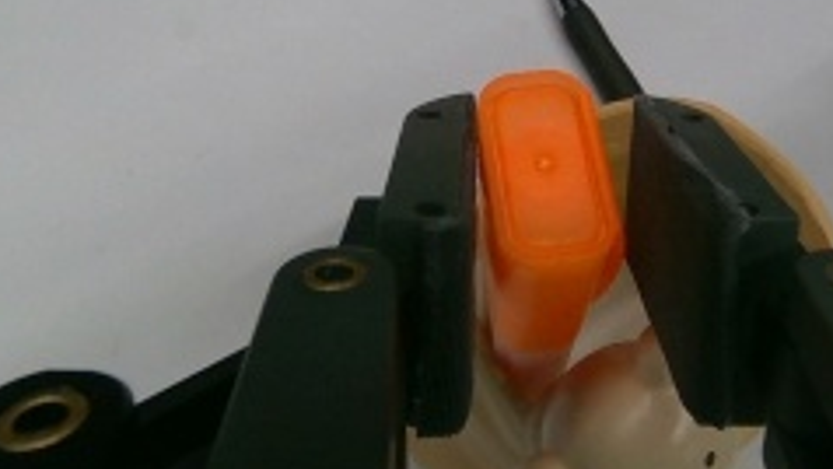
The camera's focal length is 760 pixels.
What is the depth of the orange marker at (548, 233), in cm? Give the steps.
True size ≈ 1.6 cm
Endpoints: (488, 236), (620, 230)
Apparent size = √((620 - 488)² + (236 - 230)²) = 132 px
Depth = focal length · true size / apparent size = 760 · 1.6 / 132 = 9.2 cm
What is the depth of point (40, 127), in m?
0.21
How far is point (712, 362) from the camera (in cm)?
8.2
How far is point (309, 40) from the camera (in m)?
0.24
